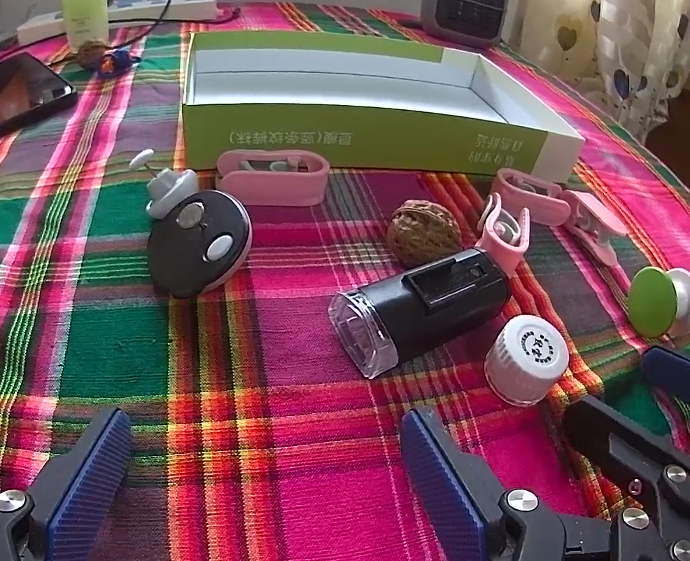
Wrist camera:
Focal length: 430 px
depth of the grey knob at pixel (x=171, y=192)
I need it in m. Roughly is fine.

0.16 metres

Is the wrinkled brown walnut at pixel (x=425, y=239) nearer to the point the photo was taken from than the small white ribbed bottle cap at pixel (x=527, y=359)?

no

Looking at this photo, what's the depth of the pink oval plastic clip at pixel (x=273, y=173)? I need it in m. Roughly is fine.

0.18 metres

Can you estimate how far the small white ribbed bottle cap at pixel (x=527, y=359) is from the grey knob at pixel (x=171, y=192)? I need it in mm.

143 millimetres

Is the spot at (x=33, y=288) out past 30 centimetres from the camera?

no

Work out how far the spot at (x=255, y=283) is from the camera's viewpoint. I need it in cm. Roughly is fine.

15 centimetres

